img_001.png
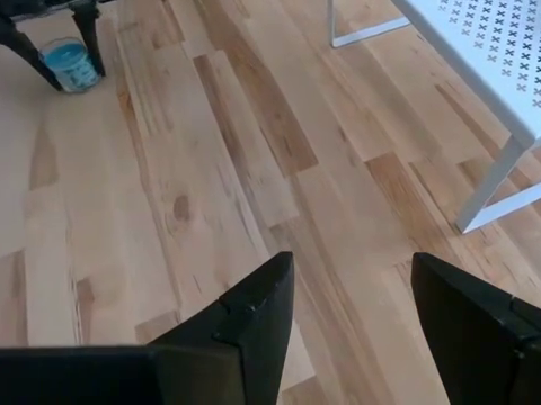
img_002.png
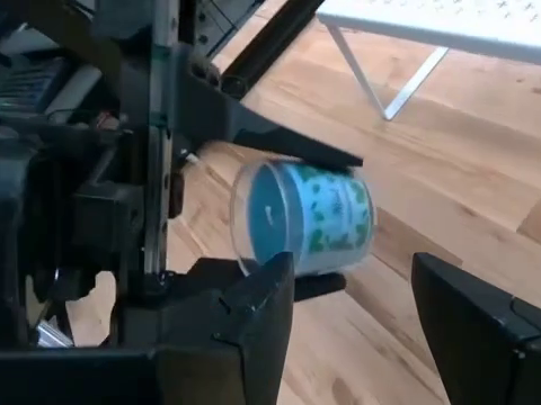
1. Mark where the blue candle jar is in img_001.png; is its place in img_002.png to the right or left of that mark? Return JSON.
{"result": "right"}
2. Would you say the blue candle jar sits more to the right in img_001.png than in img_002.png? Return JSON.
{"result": "no"}
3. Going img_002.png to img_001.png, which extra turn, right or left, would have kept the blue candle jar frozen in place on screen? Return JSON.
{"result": "left"}
